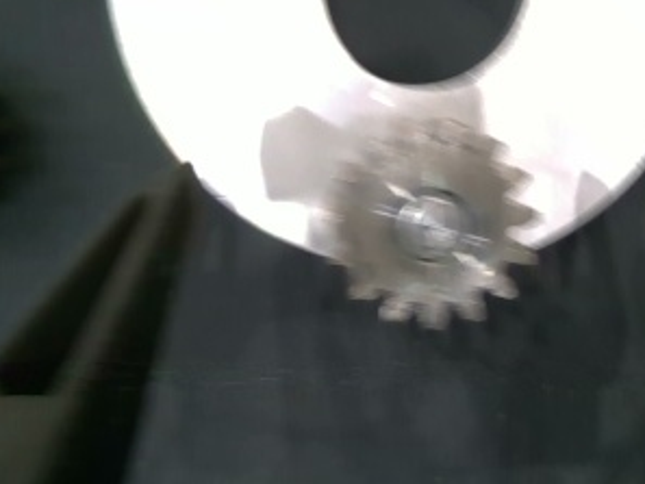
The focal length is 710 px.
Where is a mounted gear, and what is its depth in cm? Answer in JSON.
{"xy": [424, 211], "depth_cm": 13.2}
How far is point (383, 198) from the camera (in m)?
0.132
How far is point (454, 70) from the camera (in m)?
0.171
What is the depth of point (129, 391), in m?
0.094
